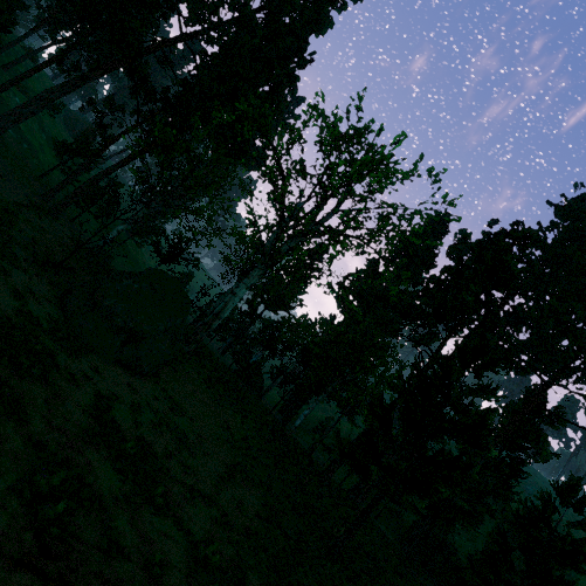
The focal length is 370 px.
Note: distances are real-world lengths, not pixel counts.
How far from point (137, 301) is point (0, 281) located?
7.24 meters

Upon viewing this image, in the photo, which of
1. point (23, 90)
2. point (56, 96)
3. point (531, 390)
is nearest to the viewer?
point (56, 96)

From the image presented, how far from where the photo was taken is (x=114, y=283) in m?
21.1

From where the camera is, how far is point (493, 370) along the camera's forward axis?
20.1m

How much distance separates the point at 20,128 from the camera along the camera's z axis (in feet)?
142

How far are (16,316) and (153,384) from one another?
8.17 meters

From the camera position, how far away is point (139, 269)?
201ft

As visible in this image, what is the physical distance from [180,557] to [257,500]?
835cm

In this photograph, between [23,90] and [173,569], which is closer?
[173,569]

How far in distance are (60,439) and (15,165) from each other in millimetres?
36799

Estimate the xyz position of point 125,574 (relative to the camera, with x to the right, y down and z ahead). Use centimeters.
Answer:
(-347, 591, 824)

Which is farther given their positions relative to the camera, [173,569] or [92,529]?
[173,569]

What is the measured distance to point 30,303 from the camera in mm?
15046

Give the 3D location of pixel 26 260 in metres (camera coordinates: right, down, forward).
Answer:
(-13.31, -1.67, 19.61)

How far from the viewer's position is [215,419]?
21502mm

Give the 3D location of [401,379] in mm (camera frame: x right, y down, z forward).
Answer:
(6247, 4894, 21012)

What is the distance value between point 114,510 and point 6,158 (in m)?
38.3

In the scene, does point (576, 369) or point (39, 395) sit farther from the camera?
point (576, 369)

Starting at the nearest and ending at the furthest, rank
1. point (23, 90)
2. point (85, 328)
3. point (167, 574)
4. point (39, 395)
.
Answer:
point (167, 574) → point (39, 395) → point (85, 328) → point (23, 90)

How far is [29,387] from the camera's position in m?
10.5

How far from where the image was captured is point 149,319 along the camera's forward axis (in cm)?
2054

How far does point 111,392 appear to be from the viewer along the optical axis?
1573 centimetres

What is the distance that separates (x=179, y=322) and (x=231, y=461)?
8.19 meters
